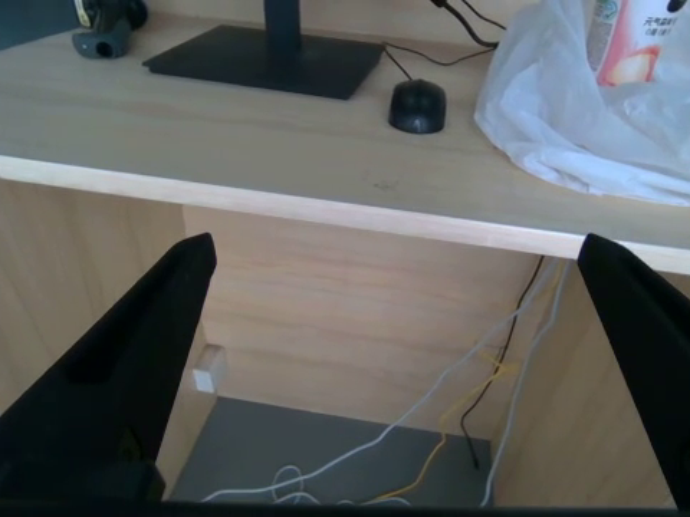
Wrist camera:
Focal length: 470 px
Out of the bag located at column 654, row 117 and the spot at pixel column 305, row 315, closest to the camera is the bag located at column 654, row 117.
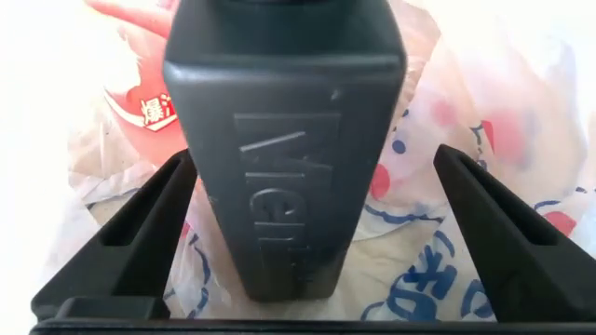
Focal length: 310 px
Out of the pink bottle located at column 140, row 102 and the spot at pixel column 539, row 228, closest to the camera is the spot at pixel column 539, row 228.
